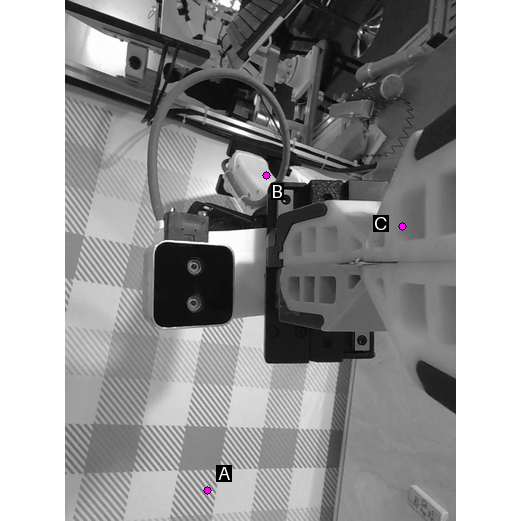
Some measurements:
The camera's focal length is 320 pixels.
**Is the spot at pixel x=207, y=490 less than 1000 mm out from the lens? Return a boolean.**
True

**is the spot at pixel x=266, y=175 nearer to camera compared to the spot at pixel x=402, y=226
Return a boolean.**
False

